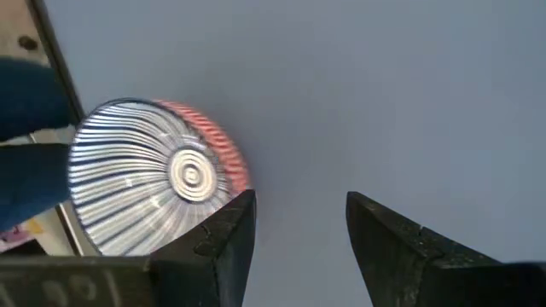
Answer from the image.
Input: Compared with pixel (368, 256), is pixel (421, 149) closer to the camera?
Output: nope
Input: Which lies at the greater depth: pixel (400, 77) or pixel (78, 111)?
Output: pixel (78, 111)
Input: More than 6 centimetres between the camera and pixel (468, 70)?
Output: yep
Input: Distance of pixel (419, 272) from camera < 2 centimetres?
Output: nope
